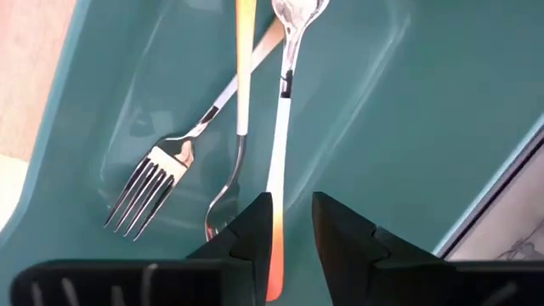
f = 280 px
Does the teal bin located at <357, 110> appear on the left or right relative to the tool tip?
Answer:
Right
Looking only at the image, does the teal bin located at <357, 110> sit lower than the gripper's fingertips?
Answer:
No
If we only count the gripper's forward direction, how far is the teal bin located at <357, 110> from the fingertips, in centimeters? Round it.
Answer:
6 cm
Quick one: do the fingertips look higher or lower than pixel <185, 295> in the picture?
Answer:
Higher
